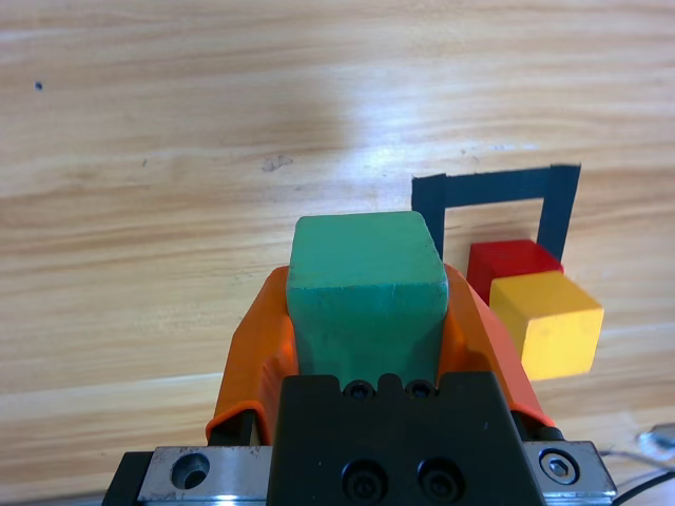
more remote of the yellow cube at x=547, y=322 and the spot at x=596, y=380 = The spot at x=596, y=380.
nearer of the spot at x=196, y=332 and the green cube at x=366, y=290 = The green cube at x=366, y=290.
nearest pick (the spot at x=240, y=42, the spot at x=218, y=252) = The spot at x=240, y=42.
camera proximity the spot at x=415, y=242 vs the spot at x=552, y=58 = The spot at x=415, y=242.
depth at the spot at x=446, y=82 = 8.6 in.
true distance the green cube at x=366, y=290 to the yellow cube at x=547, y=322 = 5.3 in.
